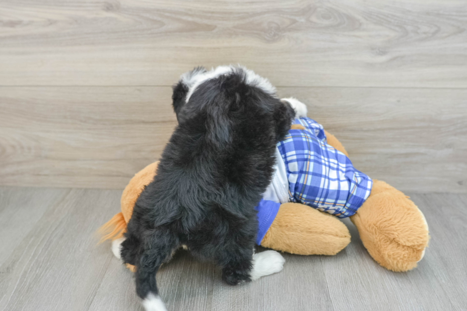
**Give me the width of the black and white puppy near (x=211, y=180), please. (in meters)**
About 0.140m.

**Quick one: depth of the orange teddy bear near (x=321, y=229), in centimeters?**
About 63.4cm.

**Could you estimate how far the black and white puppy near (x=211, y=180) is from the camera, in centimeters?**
About 55.0cm.

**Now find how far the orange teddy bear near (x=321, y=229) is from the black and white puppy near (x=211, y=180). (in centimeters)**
About 19.6cm.

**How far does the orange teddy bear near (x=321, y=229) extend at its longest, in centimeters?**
About 47.9cm.

